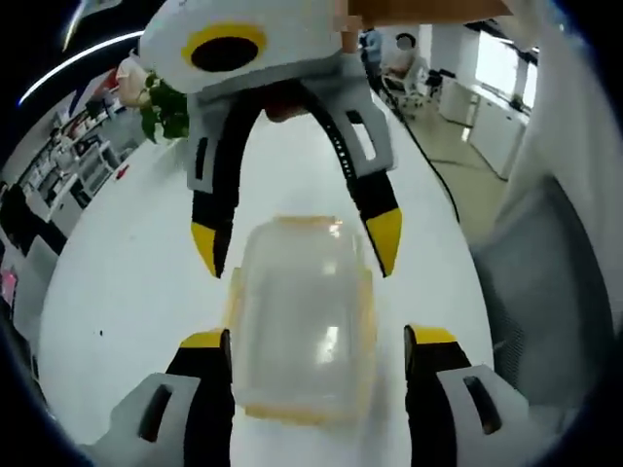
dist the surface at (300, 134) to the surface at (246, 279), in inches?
15.5

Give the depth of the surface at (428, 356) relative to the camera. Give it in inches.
2.6

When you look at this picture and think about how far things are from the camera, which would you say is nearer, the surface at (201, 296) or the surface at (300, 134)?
surface at (201, 296)

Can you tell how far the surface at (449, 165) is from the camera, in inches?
73.3

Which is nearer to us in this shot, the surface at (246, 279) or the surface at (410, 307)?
surface at (410, 307)

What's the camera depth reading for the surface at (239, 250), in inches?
10.7

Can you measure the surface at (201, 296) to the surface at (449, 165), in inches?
96.4

